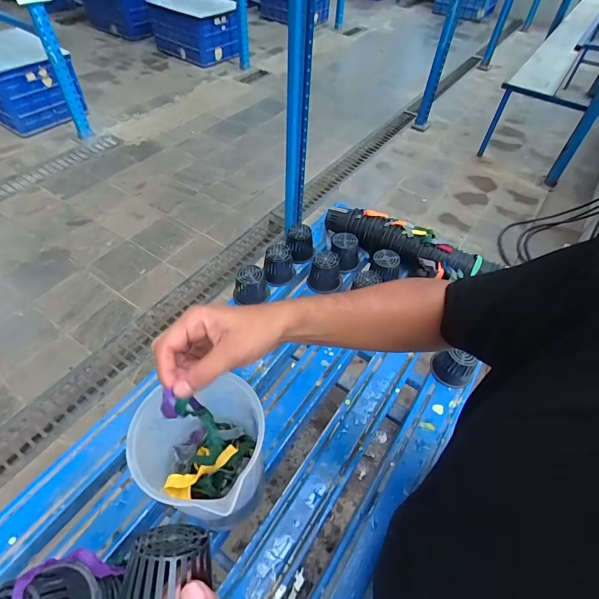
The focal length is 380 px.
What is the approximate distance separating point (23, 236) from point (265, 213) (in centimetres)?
135.5

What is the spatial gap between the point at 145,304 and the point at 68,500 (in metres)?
1.401

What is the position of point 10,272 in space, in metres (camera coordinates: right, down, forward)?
(-1.502, -0.139, 1.967)

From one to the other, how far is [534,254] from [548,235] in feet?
0.662

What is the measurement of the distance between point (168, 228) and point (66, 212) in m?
0.653

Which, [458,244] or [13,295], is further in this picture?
[458,244]

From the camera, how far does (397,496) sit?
57.2 cm

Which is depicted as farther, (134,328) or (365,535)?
(134,328)

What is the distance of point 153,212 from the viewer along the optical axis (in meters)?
2.285

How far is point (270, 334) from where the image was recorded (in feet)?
1.204

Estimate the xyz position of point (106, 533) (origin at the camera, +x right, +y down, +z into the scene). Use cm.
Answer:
(-27.0, 32.8, 53.0)

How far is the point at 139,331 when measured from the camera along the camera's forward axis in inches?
69.13

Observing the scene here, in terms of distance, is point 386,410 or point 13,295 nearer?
point 386,410

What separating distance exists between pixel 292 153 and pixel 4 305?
1525 millimetres

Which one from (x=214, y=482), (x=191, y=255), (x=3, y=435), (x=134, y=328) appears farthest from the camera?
(x=191, y=255)

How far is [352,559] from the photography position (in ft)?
1.702

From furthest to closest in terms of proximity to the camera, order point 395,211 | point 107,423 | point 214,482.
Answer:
1. point 395,211
2. point 107,423
3. point 214,482

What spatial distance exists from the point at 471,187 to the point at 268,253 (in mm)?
2168

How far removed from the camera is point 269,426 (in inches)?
24.85

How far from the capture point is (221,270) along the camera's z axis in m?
2.047

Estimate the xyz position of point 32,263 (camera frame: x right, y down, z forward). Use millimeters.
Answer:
(-1409, -191, 1998)

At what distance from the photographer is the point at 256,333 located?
361mm

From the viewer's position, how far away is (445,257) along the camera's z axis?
31.94 inches
